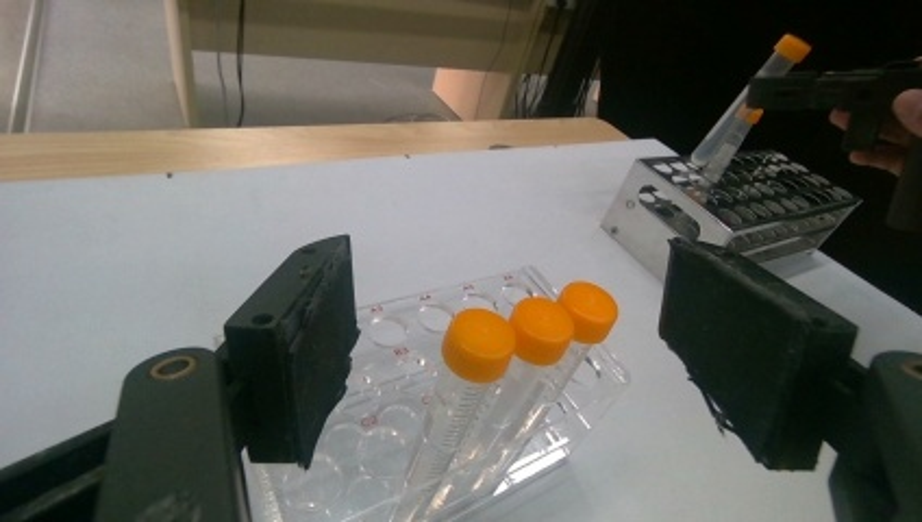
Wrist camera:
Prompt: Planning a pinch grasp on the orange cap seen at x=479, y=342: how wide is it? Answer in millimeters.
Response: approx. 19 millimetres

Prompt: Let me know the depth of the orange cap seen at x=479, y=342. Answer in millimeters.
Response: approx. 136 millimetres

